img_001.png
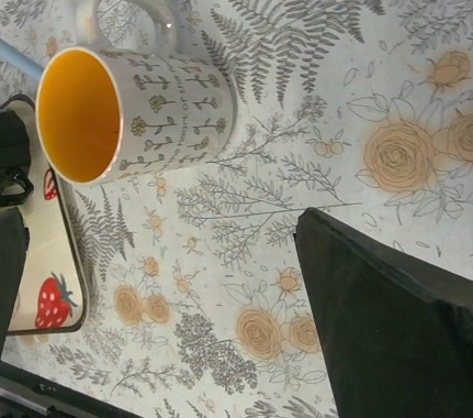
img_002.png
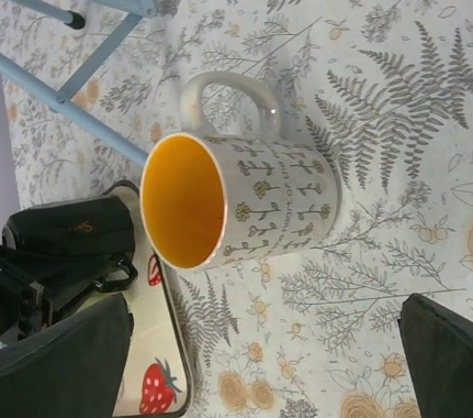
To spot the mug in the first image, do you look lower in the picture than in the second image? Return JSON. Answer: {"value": "no"}
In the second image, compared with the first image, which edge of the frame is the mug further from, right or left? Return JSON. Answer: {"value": "left"}
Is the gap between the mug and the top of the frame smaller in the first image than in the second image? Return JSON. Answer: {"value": "yes"}
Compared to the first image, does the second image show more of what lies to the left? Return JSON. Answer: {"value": "yes"}
